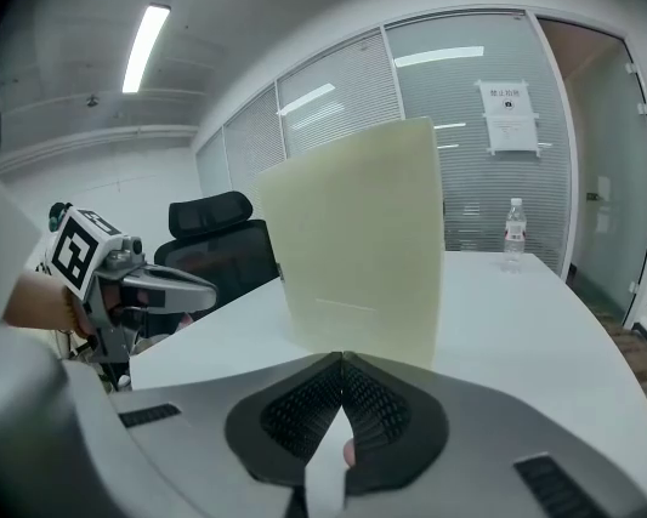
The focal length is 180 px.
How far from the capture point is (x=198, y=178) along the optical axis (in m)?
2.864

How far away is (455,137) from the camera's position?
0.840 m

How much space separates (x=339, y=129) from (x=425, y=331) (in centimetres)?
153.1

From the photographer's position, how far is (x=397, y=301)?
19.5 centimetres

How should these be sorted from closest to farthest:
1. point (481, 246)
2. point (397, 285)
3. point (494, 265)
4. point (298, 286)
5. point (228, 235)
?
point (397, 285)
point (298, 286)
point (494, 265)
point (228, 235)
point (481, 246)

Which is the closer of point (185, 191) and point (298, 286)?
point (298, 286)

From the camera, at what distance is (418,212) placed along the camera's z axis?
15.6cm

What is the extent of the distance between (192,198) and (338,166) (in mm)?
3623

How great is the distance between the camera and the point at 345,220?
0.666 ft

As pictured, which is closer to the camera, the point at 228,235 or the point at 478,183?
the point at 228,235

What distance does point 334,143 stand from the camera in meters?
0.181

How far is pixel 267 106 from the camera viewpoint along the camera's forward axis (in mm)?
1570

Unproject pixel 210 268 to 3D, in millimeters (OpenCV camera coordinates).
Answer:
(-445, 35, 678)

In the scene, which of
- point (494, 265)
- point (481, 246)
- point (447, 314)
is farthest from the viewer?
point (481, 246)

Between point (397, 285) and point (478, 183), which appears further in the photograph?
point (478, 183)

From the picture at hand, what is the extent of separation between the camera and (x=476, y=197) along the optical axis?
34.74 inches

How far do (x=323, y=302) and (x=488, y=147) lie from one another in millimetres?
1299

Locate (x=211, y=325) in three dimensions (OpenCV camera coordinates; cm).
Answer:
(-32.1, 18.5, 47.3)

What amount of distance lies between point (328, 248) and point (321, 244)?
0.011m

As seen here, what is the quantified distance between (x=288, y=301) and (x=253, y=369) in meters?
0.147

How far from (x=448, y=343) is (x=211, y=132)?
3375 millimetres

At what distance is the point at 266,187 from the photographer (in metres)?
0.261

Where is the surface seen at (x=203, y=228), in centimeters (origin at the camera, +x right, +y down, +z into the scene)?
(-47.3, -12.1, 66.7)
